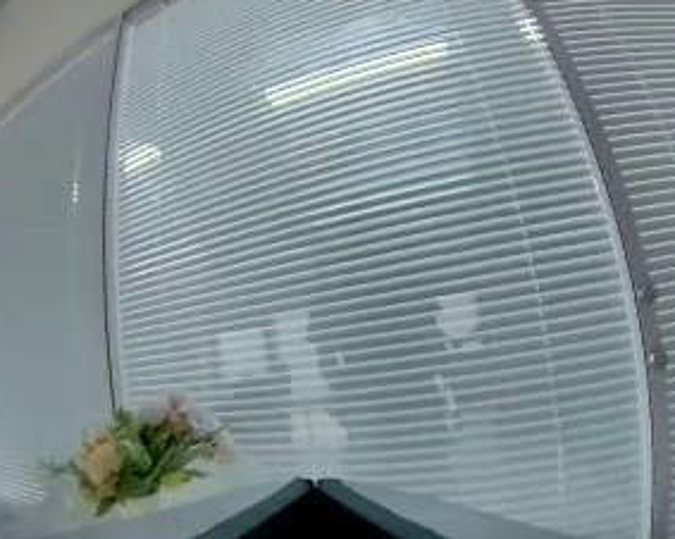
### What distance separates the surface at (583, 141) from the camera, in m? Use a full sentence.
The distance between the lens and the surface at (583, 141) is 0.548 m.

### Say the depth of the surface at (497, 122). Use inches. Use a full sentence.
The z-distance from the camera to the surface at (497, 122) is 23.6 in.

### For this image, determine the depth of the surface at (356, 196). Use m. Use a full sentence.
The distance between the lens and the surface at (356, 196) is 0.651 m.

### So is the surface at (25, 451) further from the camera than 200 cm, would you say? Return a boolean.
False

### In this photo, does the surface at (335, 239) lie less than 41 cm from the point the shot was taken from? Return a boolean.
False

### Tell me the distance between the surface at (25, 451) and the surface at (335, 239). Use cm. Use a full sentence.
The Euclidean distance from the surface at (25, 451) to the surface at (335, 239) measures 114.7 cm.

